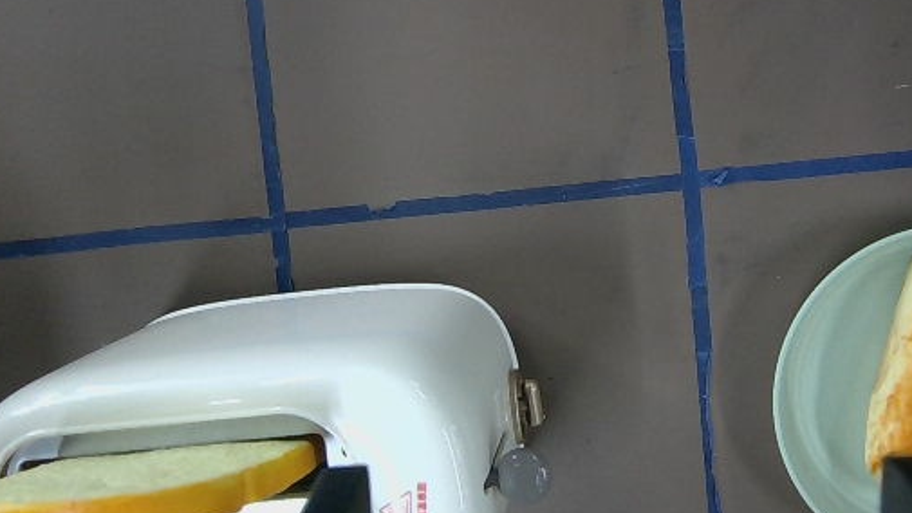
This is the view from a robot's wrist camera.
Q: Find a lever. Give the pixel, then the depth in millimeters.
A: x=531, y=401, 454 mm
